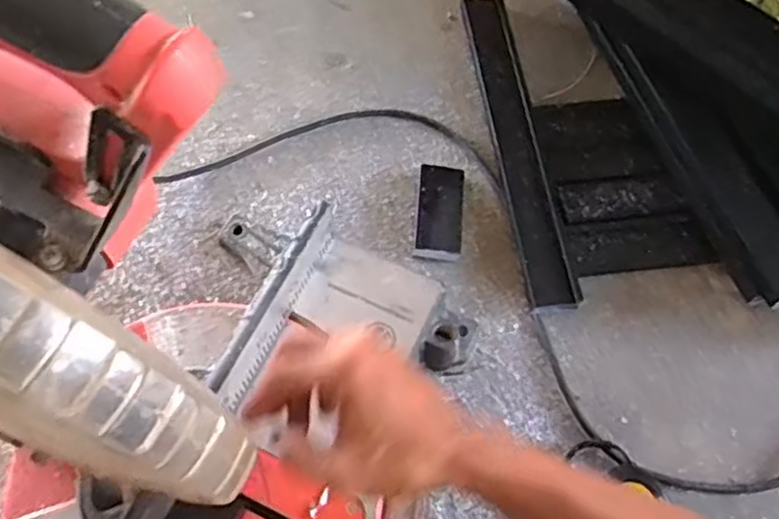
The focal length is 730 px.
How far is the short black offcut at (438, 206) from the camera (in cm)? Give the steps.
Endpoints: (443, 166), (437, 260)
Actual size ≈ 9.2 cm
Size in pixels = √((443 − 437)² + (260 − 166)²) = 94 px
Depth = focal length × actual size / size in pixels = 730 × 9.2 / 94 = 71.4 cm
